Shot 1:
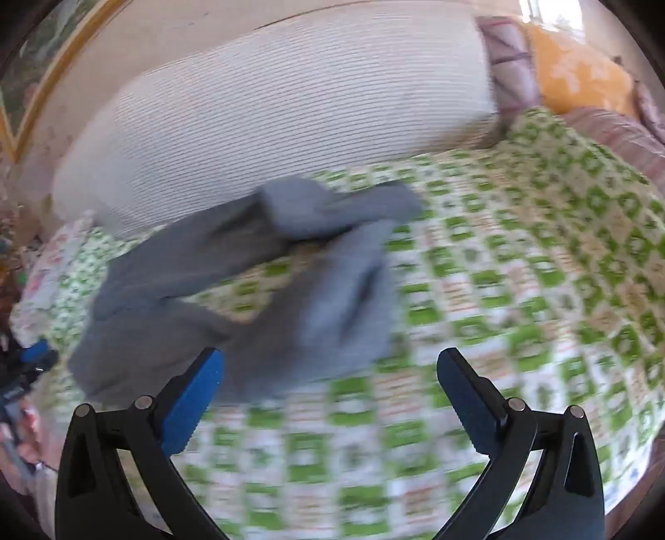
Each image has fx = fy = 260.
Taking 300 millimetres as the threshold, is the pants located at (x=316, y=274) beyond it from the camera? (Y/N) N
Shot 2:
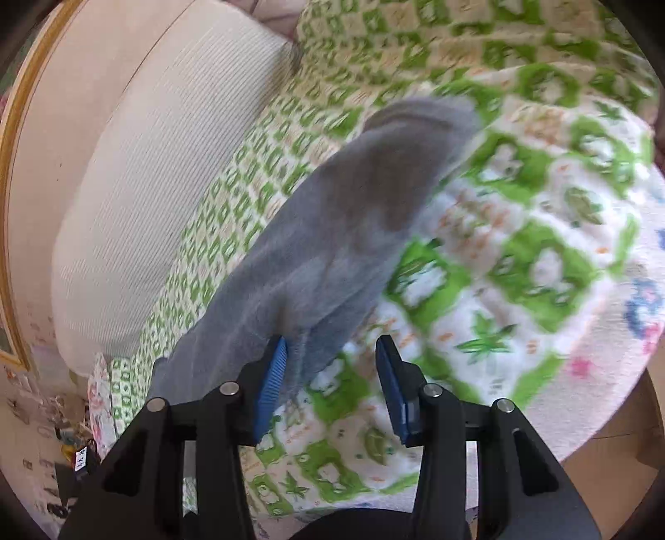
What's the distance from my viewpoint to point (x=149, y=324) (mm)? ~599 millimetres
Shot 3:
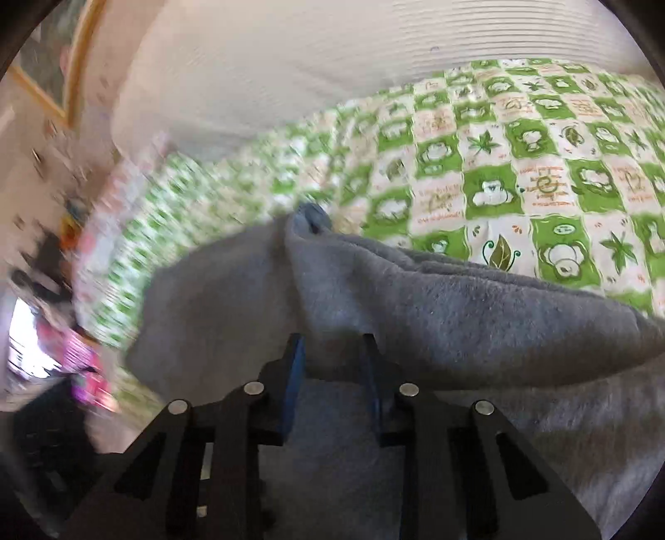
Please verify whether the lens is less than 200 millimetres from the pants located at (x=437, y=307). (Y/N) Y
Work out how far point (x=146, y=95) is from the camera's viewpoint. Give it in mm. ~372 millimetres
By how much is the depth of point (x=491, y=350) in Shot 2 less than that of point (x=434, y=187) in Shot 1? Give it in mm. 255 millimetres
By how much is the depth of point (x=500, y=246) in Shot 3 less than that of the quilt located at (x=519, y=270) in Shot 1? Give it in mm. 98 millimetres
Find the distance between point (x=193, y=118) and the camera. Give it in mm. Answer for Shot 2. ~423 millimetres
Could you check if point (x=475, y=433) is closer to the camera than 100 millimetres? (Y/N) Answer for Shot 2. Y
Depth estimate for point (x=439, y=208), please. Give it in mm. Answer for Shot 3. ~159 millimetres
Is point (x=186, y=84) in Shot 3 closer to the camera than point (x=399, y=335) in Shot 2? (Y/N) N
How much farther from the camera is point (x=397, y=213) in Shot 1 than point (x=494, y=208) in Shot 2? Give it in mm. 164 millimetres
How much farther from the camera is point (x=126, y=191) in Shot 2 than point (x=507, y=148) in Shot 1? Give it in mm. 89 millimetres
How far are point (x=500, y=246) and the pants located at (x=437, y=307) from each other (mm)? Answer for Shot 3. ~59 millimetres
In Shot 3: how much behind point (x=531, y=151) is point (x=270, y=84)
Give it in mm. ~219 millimetres
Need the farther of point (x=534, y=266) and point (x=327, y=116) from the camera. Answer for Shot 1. point (x=327, y=116)
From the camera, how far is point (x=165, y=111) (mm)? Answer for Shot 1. ~398 millimetres
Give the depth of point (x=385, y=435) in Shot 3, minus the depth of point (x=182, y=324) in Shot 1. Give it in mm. -246 millimetres
